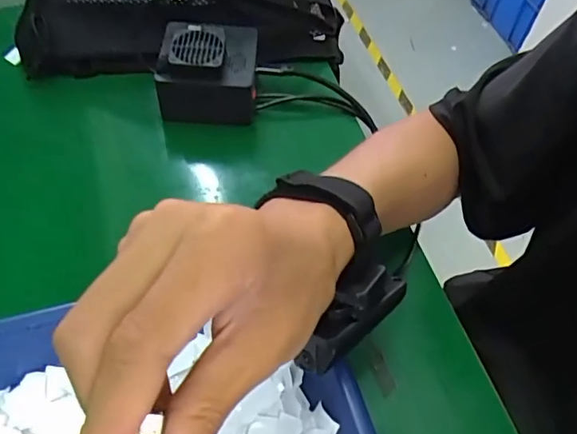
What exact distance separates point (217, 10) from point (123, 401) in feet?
1.177

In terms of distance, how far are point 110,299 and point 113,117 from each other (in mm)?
428

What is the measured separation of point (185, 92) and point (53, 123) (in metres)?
0.214

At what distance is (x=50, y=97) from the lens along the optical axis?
501 millimetres

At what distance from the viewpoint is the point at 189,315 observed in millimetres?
146

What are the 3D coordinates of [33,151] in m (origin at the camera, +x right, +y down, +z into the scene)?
(-0.284, -0.073, 0.568)

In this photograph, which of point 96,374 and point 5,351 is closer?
point 96,374

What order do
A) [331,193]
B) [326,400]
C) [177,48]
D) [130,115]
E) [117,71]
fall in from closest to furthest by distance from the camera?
[331,193], [326,400], [177,48], [117,71], [130,115]

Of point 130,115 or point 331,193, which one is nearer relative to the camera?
point 331,193

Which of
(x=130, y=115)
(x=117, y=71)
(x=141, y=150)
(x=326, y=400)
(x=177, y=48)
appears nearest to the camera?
(x=326, y=400)

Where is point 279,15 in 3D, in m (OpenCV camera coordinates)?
(-0.008, -0.172, 0.439)

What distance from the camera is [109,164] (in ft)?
1.968

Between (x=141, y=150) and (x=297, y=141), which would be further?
(x=141, y=150)

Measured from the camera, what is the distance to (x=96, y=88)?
485mm

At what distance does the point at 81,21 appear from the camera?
43.8cm

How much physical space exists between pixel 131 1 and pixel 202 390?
385mm

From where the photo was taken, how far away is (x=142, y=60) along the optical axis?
454 mm

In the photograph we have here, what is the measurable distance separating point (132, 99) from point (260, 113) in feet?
0.479

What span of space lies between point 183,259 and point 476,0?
6.785ft

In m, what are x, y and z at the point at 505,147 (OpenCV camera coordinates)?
(0.132, -0.042, 0.313)

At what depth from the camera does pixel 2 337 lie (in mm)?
292

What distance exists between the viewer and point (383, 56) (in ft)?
5.536

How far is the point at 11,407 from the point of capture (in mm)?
288
